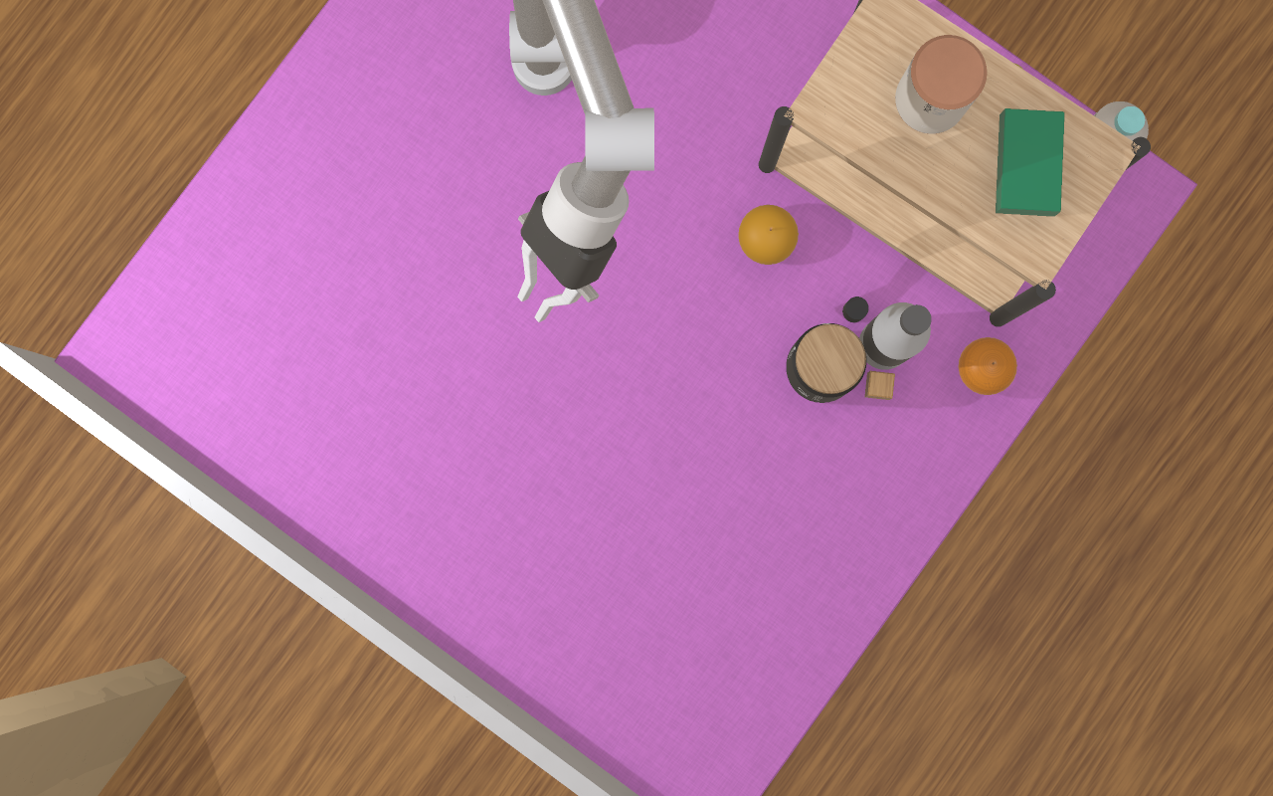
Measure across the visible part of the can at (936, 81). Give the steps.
Physical size ≈ 7.1 cm
Edge pixels: (911, 61), (969, 107)
Size in the image = √((969 - 911)² + (107 - 61)²) = 74 px
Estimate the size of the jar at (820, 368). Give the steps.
Physical size ≈ 9.2 cm
Edge pixels: (797, 392), (855, 334)
Size in the image = √((855 - 797)² + (392 - 334)²) = 82 px
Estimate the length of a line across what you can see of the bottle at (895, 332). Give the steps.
Physical size ≈ 5.7 cm
Edge pixels: (882, 311), (911, 356)
Size in the image = √((911 - 882)² + (356 - 311)²) = 54 px
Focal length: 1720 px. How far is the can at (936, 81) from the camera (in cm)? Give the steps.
Distance from the camera = focal length · physical size / size in the image = 1720 · 7.1 / 74 = 165.0 cm
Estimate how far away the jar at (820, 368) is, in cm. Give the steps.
Distance from the camera = focal length · physical size / size in the image = 1720 · 9.2 / 82 = 193.0 cm
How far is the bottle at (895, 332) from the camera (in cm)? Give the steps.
Distance from the camera = focal length · physical size / size in the image = 1720 · 5.7 / 54 = 181.6 cm
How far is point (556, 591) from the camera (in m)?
1.968
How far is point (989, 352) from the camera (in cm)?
193.0
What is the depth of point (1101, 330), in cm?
260.4
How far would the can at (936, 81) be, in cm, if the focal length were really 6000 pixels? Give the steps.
Distance from the camera = focal length · physical size / size in the image = 6000 · 7.1 / 74 = 575.7 cm
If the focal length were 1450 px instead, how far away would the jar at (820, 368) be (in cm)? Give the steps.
Distance from the camera = focal length · physical size / size in the image = 1450 · 9.2 / 82 = 162.7 cm
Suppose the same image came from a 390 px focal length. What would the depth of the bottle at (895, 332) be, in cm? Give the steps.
Distance from the camera = focal length · physical size / size in the image = 390 · 5.7 / 54 = 41.2 cm
